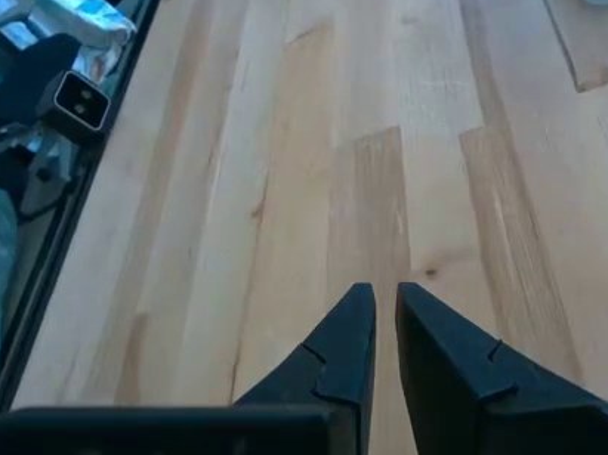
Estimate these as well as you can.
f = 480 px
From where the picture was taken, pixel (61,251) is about thirty-nine centimetres away.
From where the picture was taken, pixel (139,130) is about forty-two centimetres away.
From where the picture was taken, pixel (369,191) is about twenty-five centimetres away.
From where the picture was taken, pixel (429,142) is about twenty-four centimetres away.
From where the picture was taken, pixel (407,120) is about twenty-six centimetres away.
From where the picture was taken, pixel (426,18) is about twenty-nine centimetres away.
